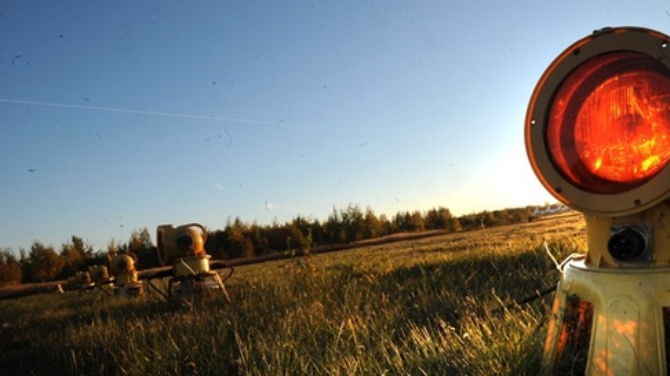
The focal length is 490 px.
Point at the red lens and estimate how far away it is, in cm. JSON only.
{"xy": [615, 121], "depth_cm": 65.2}
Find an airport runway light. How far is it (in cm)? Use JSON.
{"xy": [658, 247], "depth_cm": 66.0}
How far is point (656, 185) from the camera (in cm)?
62.4
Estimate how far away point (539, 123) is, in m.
0.700
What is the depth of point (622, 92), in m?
0.651
